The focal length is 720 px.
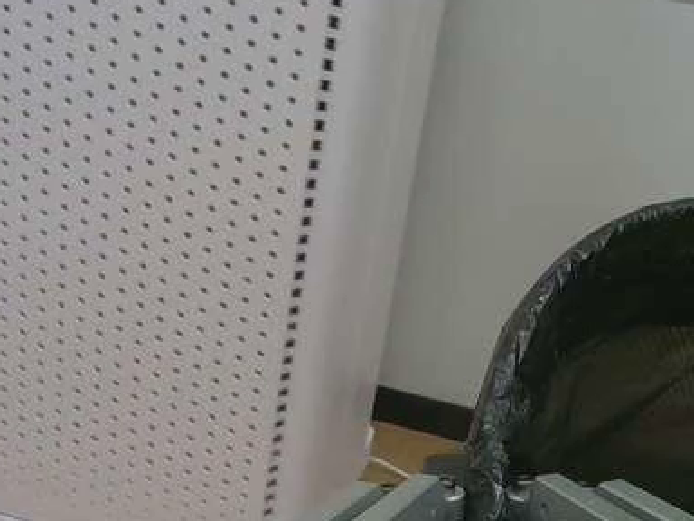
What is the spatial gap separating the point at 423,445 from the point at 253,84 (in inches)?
27.69

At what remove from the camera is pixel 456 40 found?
984 mm

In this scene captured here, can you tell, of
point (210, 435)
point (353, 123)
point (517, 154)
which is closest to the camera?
point (353, 123)

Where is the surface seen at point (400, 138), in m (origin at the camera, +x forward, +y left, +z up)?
(0.652, -0.050, 0.110)

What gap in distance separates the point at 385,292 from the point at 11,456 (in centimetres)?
37.6

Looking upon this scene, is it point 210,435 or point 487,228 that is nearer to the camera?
point 210,435

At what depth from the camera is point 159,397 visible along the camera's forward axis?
1.945 feet

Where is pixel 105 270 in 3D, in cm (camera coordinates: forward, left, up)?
(58.0, 18.5, -0.9)

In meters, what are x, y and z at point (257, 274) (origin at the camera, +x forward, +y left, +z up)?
(0.543, 0.065, -0.011)

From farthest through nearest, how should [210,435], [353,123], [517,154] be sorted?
[517,154] → [210,435] → [353,123]

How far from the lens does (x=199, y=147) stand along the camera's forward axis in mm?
534

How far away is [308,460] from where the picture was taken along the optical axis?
0.596 m

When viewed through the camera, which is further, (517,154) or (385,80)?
(517,154)

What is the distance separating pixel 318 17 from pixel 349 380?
327mm

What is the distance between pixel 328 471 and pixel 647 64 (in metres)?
0.669

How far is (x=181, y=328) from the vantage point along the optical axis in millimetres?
572

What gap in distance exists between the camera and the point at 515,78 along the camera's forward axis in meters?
0.971

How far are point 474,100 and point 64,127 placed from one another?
0.594 m

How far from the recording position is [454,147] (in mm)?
1017

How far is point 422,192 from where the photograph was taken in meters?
1.042

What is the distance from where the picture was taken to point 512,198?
1006 millimetres

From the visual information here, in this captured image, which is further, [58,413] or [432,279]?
[432,279]

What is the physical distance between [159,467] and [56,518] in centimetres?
12.4
